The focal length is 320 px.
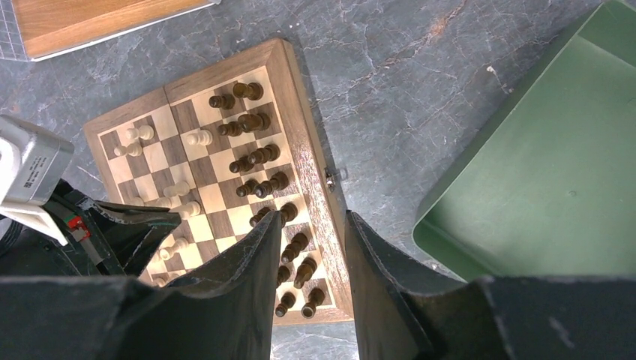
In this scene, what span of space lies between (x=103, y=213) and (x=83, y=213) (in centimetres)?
2.2

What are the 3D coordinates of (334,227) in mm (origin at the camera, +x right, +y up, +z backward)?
(18, -46, -318)

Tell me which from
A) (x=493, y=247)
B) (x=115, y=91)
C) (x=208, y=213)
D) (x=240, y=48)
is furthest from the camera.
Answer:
(x=115, y=91)

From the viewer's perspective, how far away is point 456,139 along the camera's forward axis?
0.287 metres

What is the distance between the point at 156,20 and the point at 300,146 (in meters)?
0.222

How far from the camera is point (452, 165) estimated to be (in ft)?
0.950

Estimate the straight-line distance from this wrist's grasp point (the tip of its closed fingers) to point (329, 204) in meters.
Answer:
0.167

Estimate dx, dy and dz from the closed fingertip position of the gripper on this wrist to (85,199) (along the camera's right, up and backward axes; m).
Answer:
(-0.161, 0.004, -0.076)

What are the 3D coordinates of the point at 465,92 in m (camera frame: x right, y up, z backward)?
(0.128, 0.076, -0.277)

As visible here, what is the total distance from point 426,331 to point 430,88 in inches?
10.66

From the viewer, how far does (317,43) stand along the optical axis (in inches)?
12.17

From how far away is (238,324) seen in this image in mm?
65

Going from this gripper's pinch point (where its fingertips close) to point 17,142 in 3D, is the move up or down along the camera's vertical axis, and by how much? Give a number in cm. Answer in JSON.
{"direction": "up", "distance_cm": 3.8}

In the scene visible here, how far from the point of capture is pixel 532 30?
252mm

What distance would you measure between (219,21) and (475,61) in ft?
0.833

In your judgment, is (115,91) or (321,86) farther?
(115,91)

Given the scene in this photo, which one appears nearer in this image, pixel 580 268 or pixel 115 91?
pixel 580 268

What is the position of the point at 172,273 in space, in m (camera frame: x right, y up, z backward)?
(-0.179, -0.116, -0.401)

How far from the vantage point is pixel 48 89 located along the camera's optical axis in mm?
438

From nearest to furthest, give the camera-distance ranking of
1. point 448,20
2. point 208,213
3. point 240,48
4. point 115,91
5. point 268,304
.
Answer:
point 268,304
point 448,20
point 240,48
point 208,213
point 115,91

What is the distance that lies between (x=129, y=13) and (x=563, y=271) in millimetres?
503

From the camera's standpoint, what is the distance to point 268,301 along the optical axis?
104mm

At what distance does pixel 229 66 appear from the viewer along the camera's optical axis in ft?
1.036

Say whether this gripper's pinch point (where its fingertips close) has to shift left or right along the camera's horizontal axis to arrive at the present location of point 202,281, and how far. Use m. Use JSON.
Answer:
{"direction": "left", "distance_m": 0.024}

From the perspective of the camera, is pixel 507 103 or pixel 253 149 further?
pixel 253 149

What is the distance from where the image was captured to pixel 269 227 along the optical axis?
0.393 ft

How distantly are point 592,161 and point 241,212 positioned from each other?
319 mm
